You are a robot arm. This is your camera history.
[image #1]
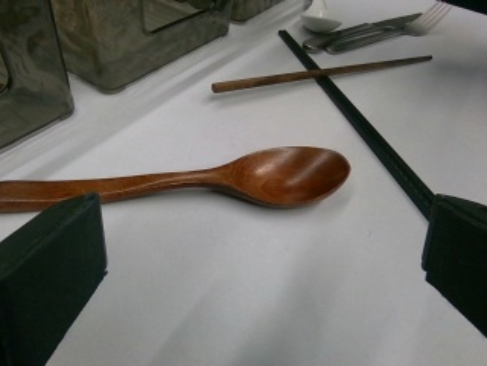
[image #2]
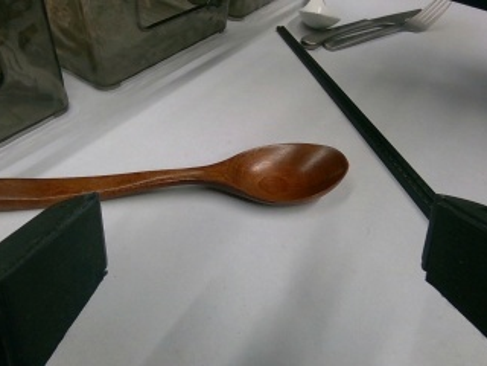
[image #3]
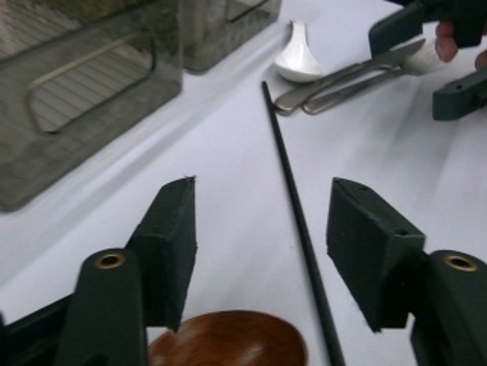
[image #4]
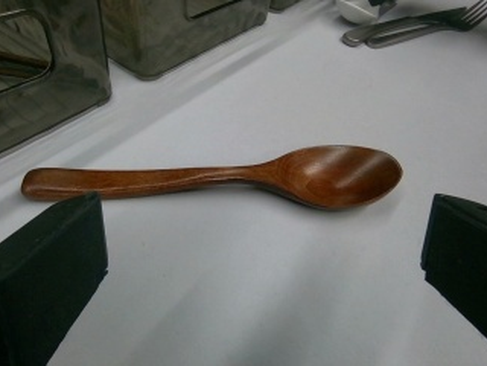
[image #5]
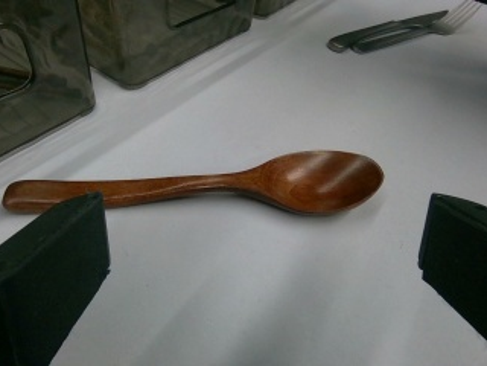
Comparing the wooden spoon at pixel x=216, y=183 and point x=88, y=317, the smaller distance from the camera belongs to point x=88, y=317.
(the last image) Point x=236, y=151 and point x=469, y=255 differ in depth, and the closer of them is point x=469, y=255.
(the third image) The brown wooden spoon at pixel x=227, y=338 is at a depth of 13.6 centimeters.
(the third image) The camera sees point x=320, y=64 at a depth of 30.4 centimeters.
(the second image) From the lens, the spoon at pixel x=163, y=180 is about 16.5 centimeters away.
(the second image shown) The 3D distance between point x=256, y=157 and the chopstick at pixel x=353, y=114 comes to 10.0 centimeters.
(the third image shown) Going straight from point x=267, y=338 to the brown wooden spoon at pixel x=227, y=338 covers 1.6 centimeters.
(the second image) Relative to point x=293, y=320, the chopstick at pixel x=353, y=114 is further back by 10.3 centimeters.
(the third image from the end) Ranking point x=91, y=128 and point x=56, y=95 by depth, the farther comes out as point x=56, y=95.
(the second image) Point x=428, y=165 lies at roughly 22.2 centimeters from the camera.
